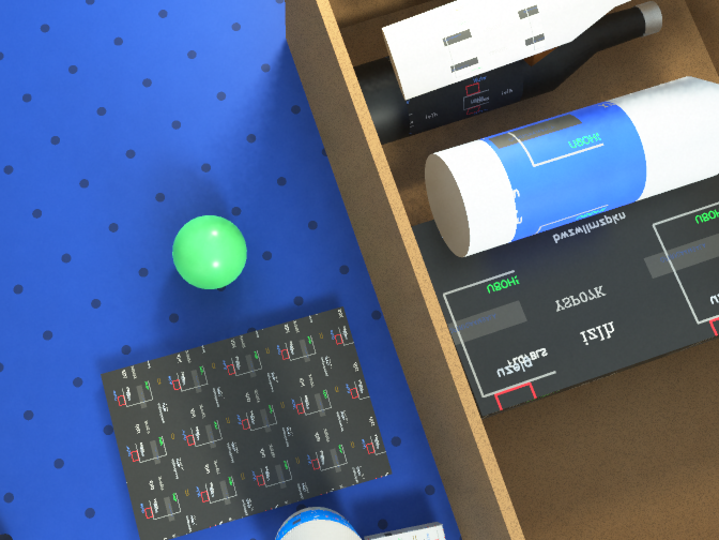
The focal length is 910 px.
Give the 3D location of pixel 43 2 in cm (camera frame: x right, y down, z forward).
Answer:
(-31.2, -26.4, 88.5)

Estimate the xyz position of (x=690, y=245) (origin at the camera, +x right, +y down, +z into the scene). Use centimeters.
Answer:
(28.9, -2.1, 81.2)

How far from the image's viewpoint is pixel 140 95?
2.867ft

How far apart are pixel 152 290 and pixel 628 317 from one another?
0.425m

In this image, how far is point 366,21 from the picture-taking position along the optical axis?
90.1 centimetres

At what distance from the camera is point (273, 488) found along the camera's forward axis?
0.800 metres

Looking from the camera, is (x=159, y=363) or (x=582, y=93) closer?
(x=159, y=363)

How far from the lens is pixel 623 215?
32.16 inches

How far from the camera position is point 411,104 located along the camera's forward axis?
0.814m

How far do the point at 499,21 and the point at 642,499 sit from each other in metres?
0.440

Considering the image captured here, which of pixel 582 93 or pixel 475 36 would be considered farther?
pixel 582 93

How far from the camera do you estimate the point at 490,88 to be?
0.827 metres

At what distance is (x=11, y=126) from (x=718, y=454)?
726 mm

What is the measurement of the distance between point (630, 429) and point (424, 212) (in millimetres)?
273

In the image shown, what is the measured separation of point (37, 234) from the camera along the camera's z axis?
2.759 feet

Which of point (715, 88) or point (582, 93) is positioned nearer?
point (715, 88)

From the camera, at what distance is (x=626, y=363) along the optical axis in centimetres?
78.1
